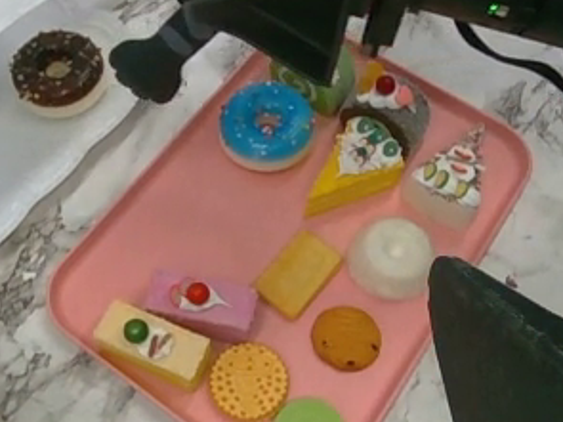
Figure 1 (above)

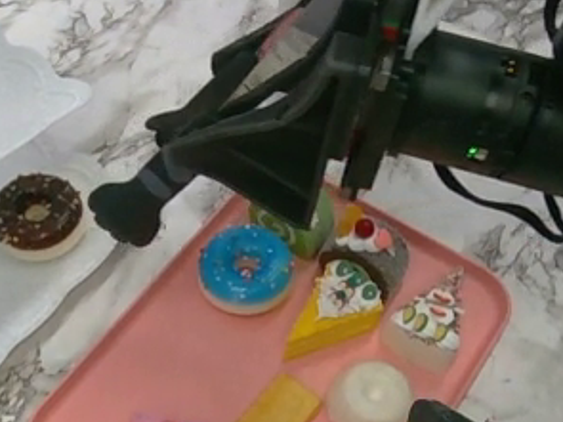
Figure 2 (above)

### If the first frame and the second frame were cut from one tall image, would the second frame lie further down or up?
up

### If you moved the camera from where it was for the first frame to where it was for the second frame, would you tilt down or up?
up

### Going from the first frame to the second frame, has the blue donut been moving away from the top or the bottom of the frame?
the top

